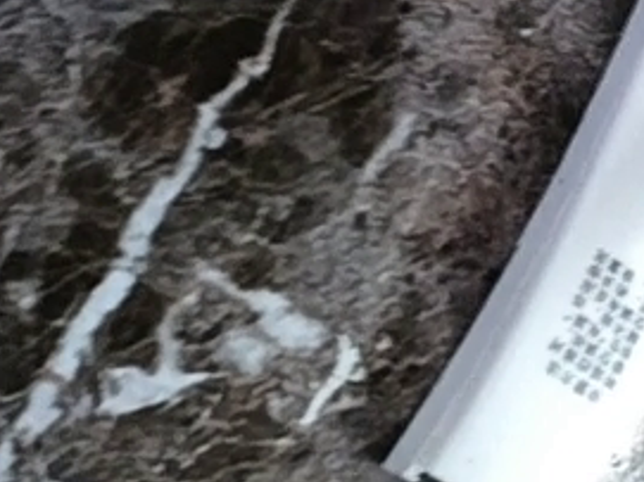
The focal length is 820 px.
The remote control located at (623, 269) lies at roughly 139mm from the camera.
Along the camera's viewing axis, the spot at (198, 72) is 162mm out.
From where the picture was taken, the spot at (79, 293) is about 151mm away.
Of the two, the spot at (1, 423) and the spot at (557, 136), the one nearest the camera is the spot at (1, 423).
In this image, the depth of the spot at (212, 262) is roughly 156mm.
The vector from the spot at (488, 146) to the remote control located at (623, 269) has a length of 42mm.
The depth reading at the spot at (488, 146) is 168mm.
